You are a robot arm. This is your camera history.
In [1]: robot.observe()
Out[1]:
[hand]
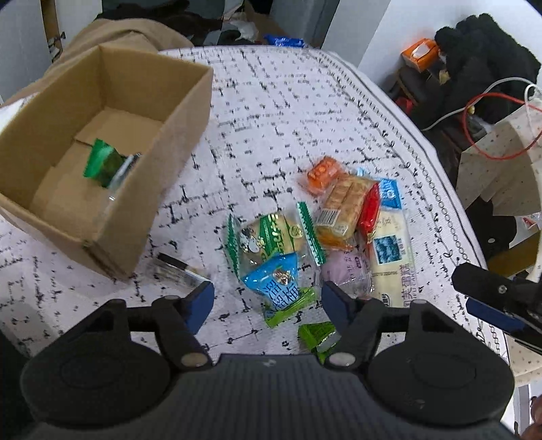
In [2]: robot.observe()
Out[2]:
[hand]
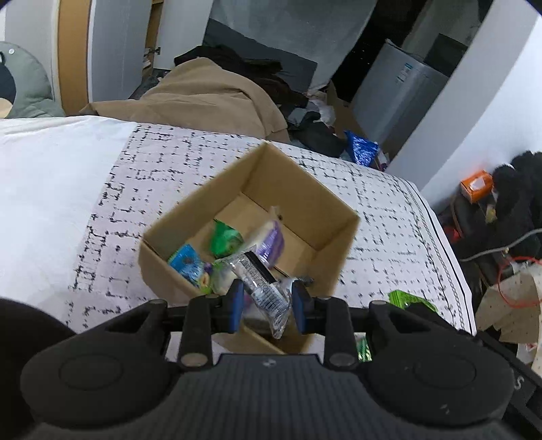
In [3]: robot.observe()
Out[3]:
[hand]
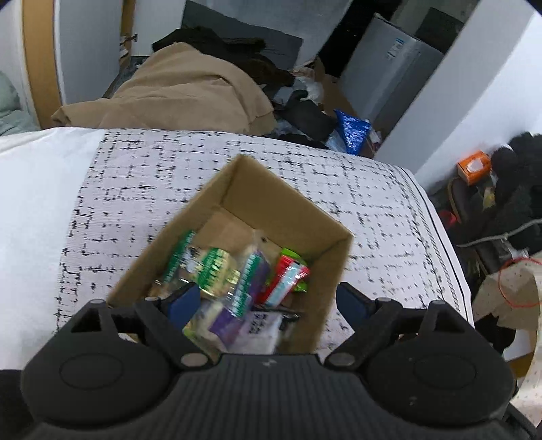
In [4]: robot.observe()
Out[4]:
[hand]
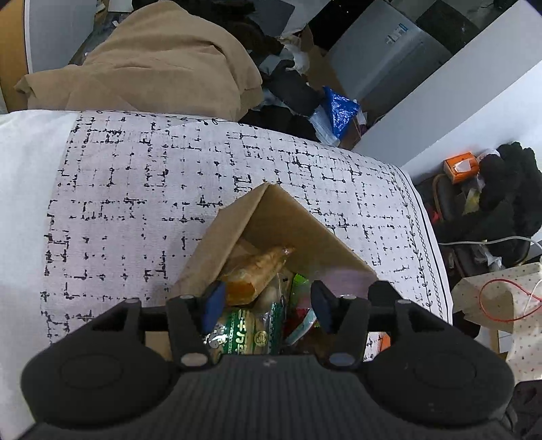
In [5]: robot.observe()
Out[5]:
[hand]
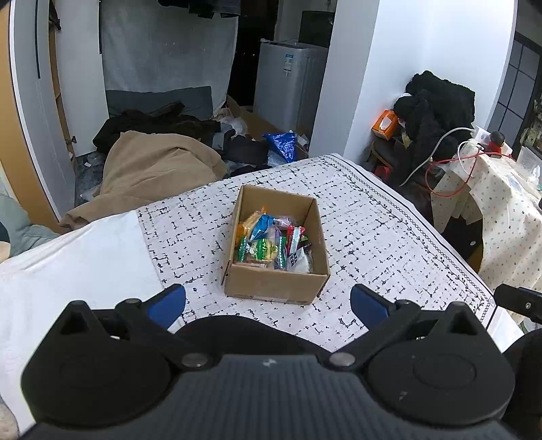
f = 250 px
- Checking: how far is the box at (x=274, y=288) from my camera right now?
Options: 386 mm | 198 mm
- 386 mm
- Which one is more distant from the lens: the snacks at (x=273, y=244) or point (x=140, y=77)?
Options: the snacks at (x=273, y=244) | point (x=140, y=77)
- point (x=140, y=77)
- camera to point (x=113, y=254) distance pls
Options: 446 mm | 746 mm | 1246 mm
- 446 mm
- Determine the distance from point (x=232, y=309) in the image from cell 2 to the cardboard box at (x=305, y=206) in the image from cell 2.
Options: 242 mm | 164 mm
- 242 mm
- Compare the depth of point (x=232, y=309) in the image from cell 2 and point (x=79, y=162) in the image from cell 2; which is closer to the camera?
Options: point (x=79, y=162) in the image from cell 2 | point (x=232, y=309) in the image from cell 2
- point (x=232, y=309) in the image from cell 2
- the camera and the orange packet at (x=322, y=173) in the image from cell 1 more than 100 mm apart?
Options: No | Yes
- Yes
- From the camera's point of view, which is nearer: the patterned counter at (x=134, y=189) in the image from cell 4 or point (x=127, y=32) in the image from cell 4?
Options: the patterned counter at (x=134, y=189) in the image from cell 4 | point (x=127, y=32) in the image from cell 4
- the patterned counter at (x=134, y=189) in the image from cell 4
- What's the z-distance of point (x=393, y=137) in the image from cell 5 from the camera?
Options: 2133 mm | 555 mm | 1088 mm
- 1088 mm
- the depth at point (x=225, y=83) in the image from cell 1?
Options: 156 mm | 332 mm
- 332 mm
